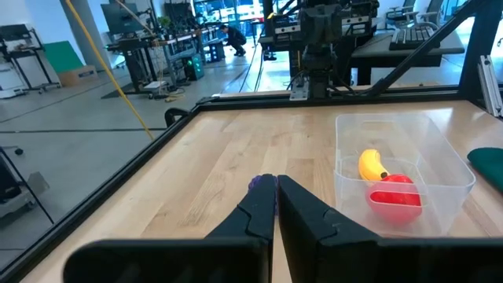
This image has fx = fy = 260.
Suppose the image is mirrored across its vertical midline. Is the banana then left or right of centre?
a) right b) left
b
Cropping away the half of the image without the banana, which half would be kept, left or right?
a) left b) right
b
